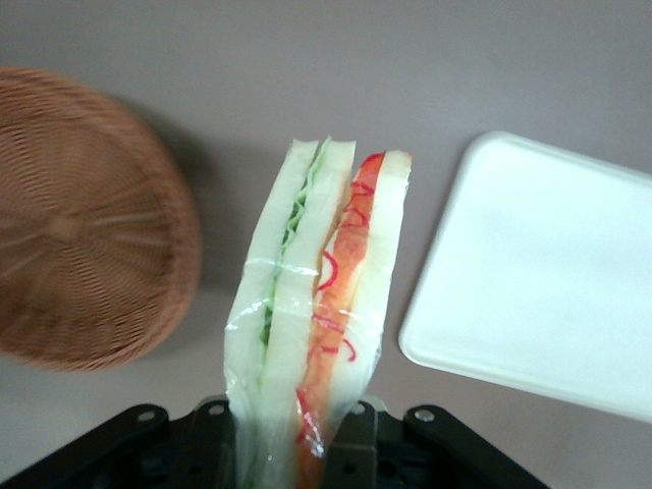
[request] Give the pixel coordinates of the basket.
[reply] <82, 224>
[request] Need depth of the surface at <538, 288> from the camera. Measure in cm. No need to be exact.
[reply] 44
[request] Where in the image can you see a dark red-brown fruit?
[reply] No dark red-brown fruit in view.
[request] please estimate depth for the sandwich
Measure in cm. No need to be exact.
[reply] 11
